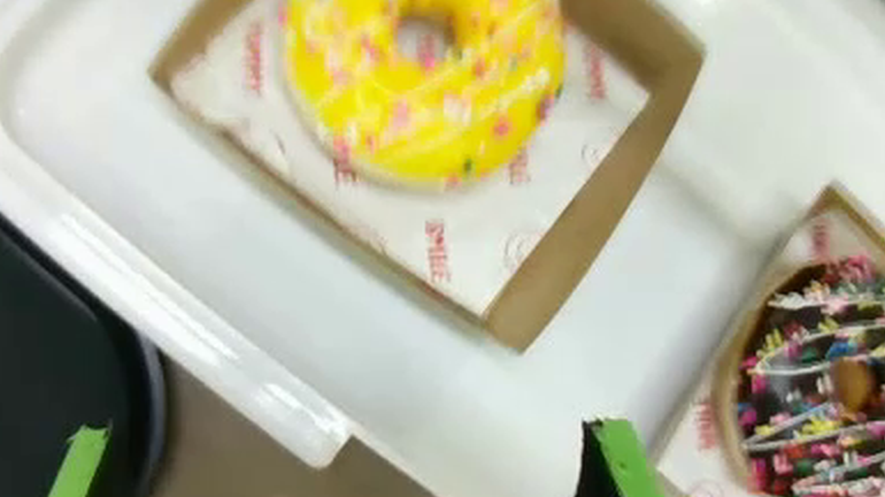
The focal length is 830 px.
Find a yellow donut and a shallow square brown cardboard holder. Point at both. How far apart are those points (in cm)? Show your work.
Yellow donut: at (410, 123), depth ≈ 24.9 cm
Shallow square brown cardboard holder: at (603, 3), depth ≈ 28.2 cm
Offset across the image ≈ 8.1 cm
Depth offset = 28.2 − 24.9 = 3.3 cm
Total distance = √(offset across the image² + depth offset²) = √(8.1² + 3.3²) = 8.7 cm
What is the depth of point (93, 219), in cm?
23.9
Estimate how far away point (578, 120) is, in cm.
29.0
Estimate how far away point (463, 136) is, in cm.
25.2
